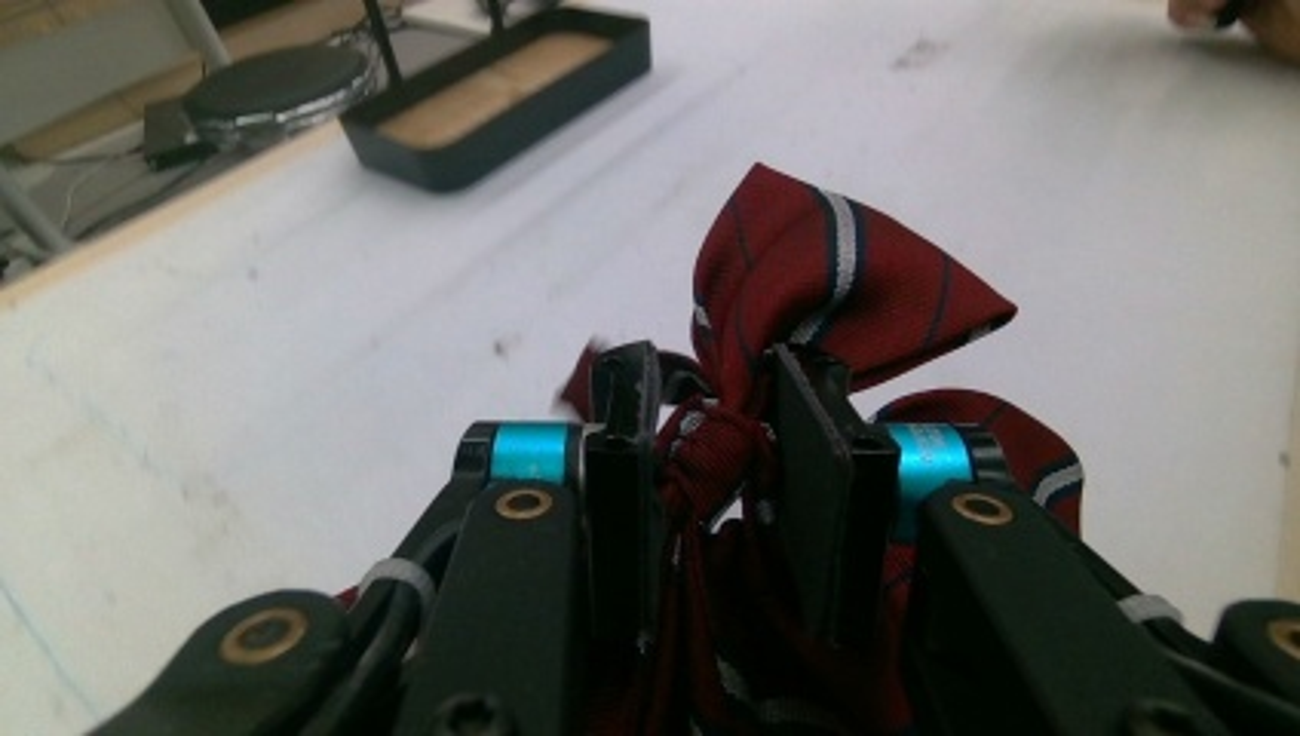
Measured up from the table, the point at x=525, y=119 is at 1.8 cm.
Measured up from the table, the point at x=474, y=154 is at 1.7 cm.
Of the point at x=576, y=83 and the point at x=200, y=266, the point at x=576, y=83 is higher.
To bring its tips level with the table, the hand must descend 10.2 cm.
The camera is 19.0 cm above the table.
